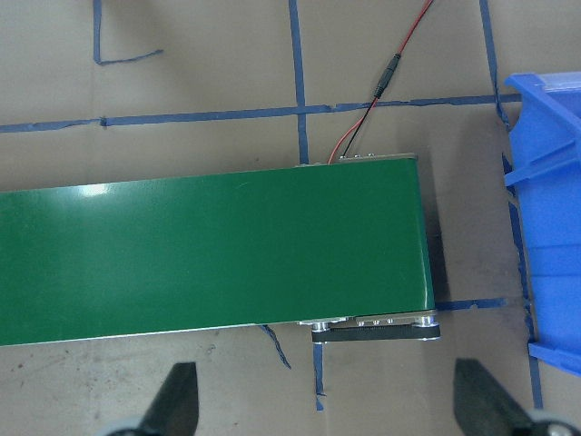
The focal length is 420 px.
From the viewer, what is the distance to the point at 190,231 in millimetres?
414

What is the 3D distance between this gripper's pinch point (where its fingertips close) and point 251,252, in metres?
0.258

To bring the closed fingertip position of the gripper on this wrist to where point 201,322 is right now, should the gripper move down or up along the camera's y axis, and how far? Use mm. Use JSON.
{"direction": "down", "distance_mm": 42}

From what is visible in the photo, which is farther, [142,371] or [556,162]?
[142,371]

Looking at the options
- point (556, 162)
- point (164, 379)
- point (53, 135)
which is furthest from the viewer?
point (53, 135)

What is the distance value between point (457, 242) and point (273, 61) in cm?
30.5

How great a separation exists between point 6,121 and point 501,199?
1.940 feet

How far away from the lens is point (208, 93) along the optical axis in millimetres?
507

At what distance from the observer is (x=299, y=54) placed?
513 millimetres

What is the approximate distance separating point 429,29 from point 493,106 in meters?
0.122

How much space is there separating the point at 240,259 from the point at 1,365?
0.305 metres

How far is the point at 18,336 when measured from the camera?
1.314ft

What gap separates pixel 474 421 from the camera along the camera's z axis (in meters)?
0.129

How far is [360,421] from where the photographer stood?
45.8 centimetres

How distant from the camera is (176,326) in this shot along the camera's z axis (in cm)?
40.0

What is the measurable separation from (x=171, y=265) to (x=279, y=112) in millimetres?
221

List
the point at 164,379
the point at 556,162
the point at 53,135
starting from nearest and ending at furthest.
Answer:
1. the point at 556,162
2. the point at 164,379
3. the point at 53,135

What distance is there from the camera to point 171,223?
41.5cm

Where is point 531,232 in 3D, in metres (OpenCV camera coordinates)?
(0.262, 0.016, 0.463)

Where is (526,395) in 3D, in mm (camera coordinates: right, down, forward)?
(257, 195, 462)

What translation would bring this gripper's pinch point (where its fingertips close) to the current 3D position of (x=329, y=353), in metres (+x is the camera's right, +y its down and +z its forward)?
(0.030, 0.093, 0.307)

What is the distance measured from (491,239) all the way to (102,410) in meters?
0.474

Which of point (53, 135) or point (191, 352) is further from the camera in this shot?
point (53, 135)

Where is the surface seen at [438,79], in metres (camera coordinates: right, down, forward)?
(0.177, -0.167, 0.509)

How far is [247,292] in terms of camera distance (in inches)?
15.96

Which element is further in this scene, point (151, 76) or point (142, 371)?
point (151, 76)

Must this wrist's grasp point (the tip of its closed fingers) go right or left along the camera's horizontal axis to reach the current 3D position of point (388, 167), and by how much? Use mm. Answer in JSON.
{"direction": "right", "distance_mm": 83}
